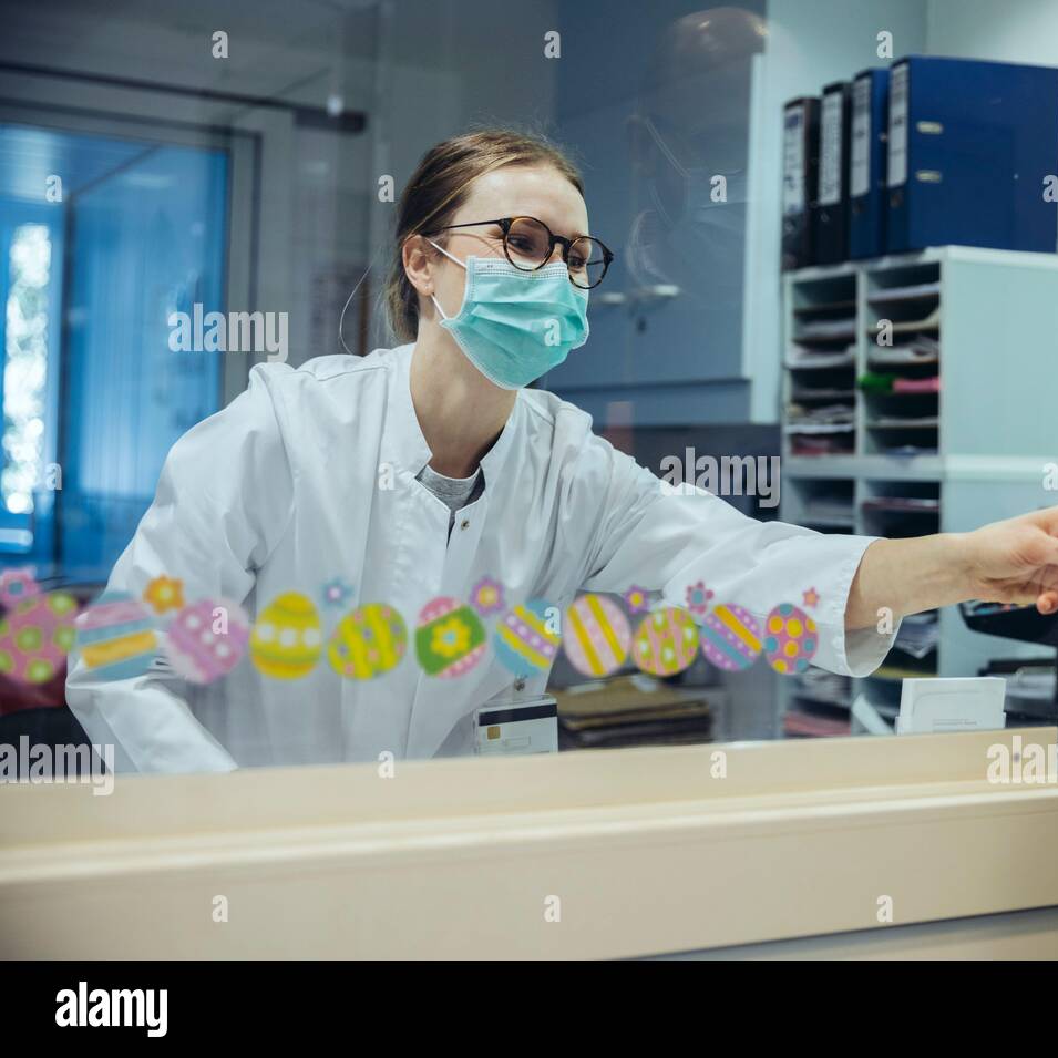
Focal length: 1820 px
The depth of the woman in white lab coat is 1.37m.
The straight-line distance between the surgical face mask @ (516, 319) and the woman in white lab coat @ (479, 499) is 0.14m.
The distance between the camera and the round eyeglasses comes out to 1.35m.
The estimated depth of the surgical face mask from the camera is 1.34m.
